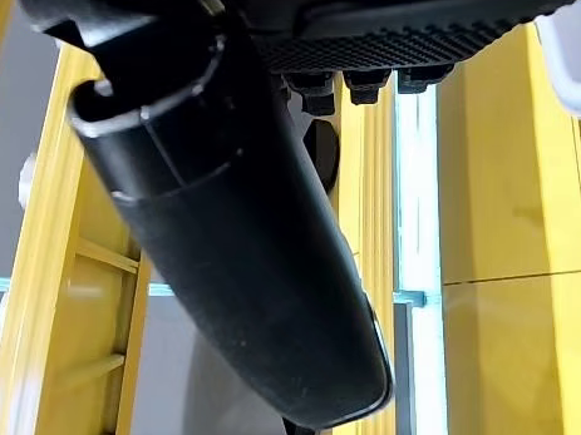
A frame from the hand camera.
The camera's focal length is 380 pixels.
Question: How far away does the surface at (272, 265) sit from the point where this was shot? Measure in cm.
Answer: 8.2 centimetres, roughly.

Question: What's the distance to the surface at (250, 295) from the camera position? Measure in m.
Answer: Roughly 0.085 metres from the viewpoint.

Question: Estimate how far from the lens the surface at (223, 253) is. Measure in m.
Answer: The surface at (223, 253) sits about 0.079 metres away.

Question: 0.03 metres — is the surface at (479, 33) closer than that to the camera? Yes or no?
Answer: no

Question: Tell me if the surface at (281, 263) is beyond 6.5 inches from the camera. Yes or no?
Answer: no

